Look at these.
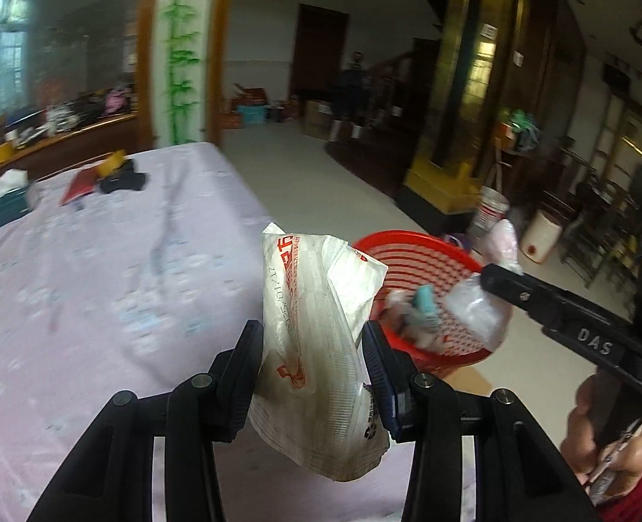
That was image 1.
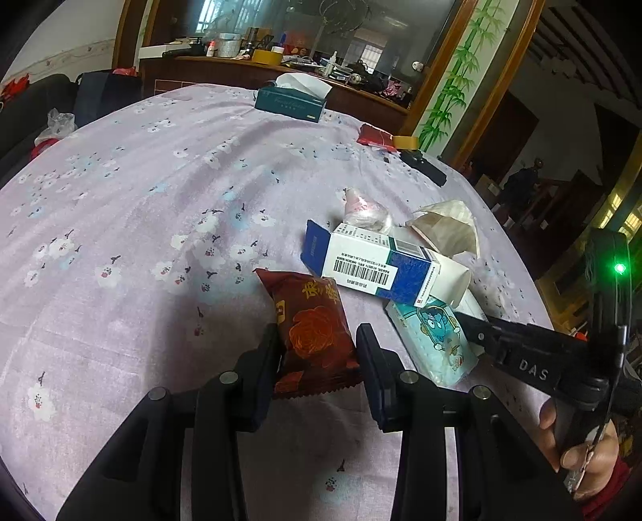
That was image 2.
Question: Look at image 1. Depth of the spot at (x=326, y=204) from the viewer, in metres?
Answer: 2.06 metres.

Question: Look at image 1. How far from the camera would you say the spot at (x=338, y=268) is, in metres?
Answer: 0.13 metres.

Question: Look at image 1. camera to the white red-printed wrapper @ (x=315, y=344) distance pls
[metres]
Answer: 0.10 metres.

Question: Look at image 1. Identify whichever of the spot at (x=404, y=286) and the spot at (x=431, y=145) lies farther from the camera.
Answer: The spot at (x=431, y=145).

